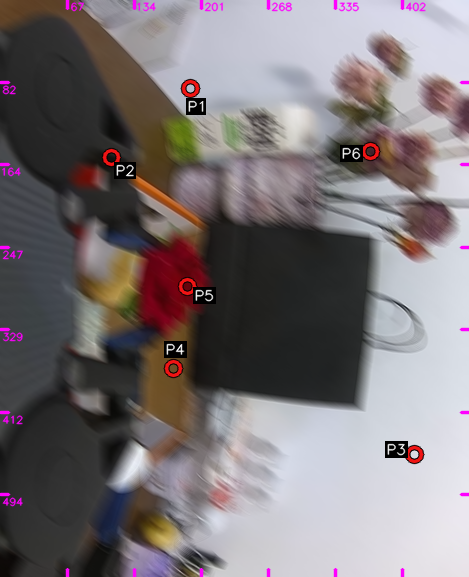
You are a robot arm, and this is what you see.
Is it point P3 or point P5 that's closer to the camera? point P5
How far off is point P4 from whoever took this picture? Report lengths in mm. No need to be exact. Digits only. 412
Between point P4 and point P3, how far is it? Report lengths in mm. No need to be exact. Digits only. 508
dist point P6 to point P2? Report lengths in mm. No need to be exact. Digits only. 334
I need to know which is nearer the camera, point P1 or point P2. point P2
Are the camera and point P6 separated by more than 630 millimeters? No.
